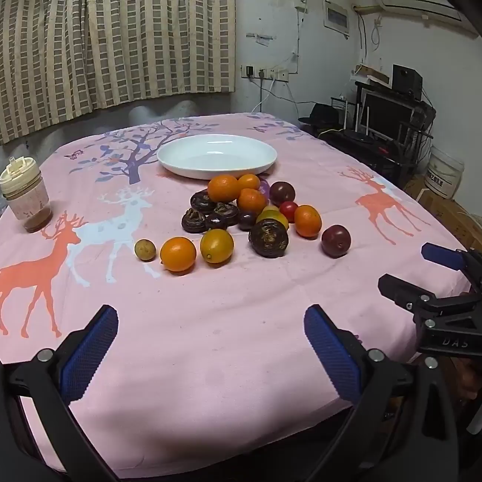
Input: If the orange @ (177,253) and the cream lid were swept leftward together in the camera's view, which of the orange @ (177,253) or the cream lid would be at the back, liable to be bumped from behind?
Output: The orange
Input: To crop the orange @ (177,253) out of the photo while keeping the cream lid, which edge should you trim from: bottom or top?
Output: Bottom
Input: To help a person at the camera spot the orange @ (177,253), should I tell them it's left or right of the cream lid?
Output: Right
